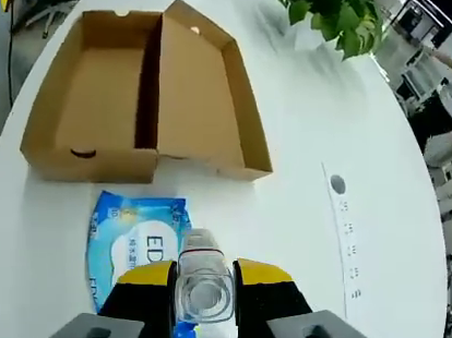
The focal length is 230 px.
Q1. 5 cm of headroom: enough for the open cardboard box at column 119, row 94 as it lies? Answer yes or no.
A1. No.

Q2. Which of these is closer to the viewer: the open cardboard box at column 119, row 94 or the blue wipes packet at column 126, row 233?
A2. Depth-wise, of the open cardboard box at column 119, row 94 and the blue wipes packet at column 126, row 233, the nearer is the blue wipes packet.

